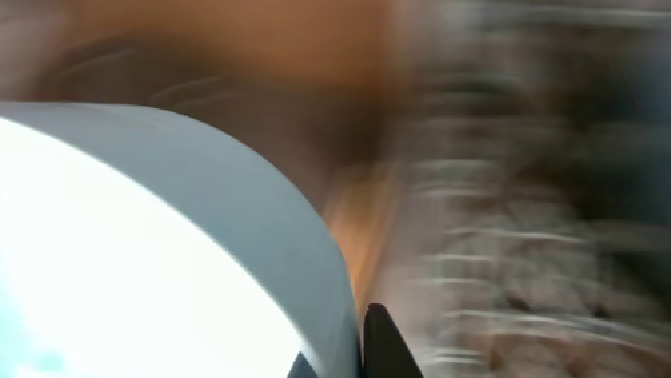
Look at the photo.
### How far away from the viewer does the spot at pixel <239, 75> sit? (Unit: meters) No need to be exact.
~0.35 meters

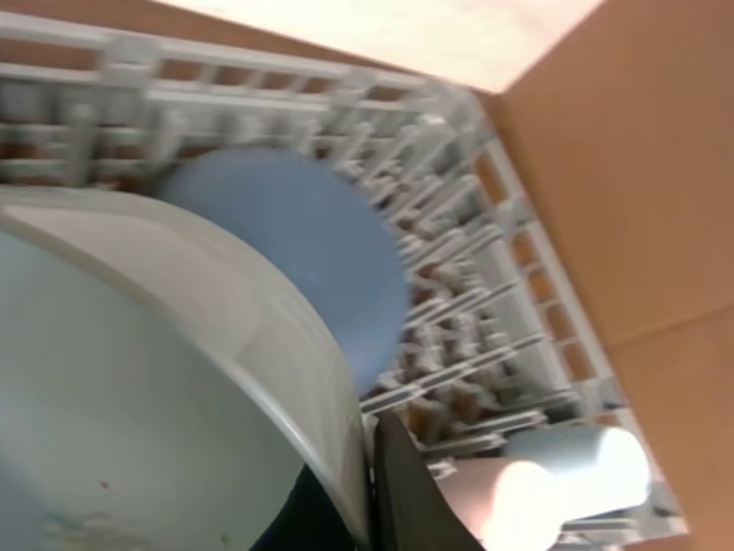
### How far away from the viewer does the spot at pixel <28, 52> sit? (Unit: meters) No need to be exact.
~0.29 meters

